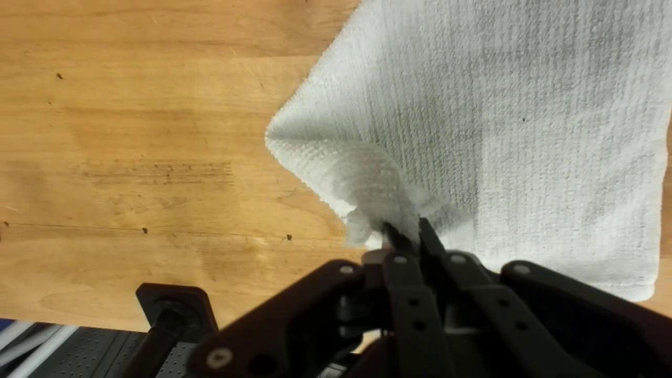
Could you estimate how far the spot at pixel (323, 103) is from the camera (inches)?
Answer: Approximately 9.6 in.
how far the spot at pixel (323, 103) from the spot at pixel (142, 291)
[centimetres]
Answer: Approximately 28.5 cm.
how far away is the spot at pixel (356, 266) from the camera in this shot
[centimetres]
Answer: Approximately 12.4 cm.
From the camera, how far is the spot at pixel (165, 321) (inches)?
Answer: Approximately 14.9 in.
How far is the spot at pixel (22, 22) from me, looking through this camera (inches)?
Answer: Approximately 10.7 in.
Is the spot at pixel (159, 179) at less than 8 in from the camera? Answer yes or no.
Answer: No.
